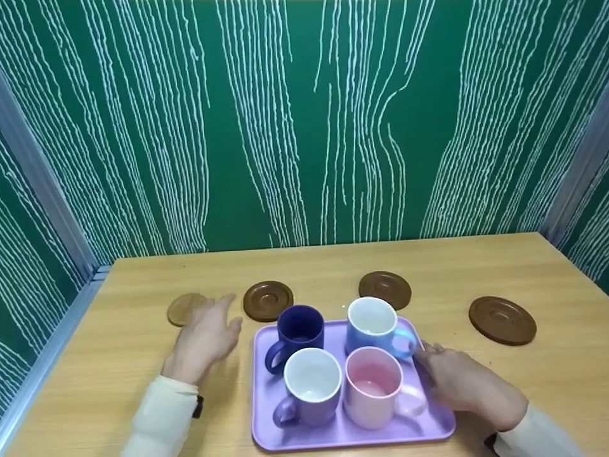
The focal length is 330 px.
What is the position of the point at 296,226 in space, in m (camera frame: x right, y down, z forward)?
(-0.021, -0.005, 0.850)

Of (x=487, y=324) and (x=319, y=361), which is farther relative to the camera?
(x=487, y=324)

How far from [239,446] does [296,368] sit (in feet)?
0.489

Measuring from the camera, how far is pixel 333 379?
46.8 centimetres

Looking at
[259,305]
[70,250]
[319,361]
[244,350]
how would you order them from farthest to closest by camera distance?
[70,250] → [259,305] → [244,350] → [319,361]

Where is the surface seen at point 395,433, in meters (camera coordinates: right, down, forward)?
(0.134, 0.303, 0.506)

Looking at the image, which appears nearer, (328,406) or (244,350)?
(328,406)

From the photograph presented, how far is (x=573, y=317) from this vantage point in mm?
678

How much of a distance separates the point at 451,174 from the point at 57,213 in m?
0.922

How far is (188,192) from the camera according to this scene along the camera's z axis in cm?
76.4

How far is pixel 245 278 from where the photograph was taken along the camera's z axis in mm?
807

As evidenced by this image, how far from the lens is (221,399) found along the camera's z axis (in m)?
0.547

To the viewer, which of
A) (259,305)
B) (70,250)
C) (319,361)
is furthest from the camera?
(70,250)

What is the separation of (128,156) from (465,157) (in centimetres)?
74.4

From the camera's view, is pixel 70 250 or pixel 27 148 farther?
pixel 70 250

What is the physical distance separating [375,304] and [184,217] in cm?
49.8

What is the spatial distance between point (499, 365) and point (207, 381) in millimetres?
506

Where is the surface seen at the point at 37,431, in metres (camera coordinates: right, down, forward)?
(-0.420, 0.320, 0.489)

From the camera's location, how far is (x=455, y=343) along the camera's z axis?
2.093 ft

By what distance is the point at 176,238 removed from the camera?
84.1 centimetres

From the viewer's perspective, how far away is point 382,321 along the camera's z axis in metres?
0.563

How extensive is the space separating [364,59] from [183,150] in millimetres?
404

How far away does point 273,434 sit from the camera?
501 mm
